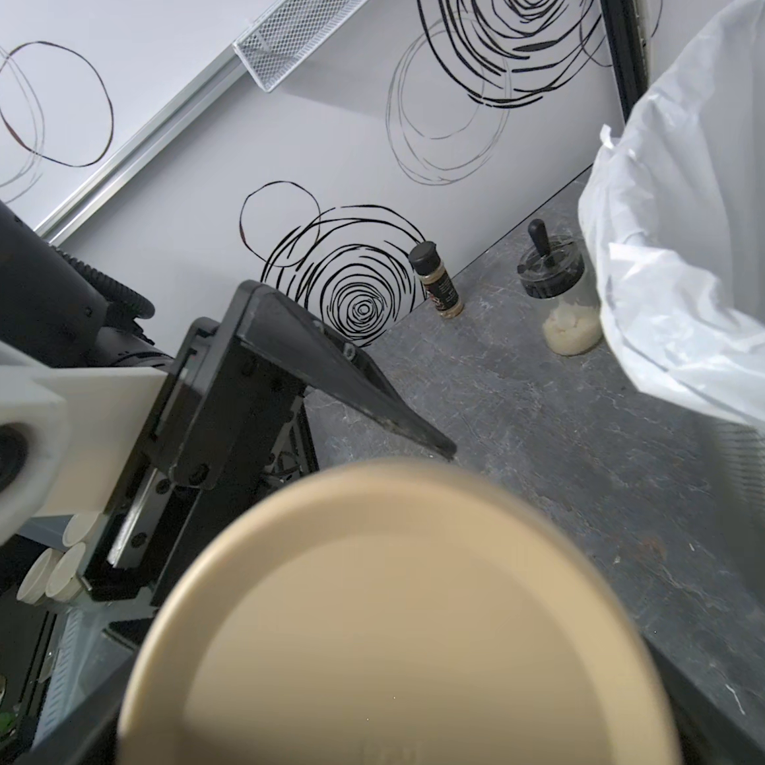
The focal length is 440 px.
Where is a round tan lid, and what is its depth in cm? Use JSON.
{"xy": [390, 636], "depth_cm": 6.2}
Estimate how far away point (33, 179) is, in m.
0.549
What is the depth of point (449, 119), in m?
0.664
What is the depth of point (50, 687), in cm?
66.4
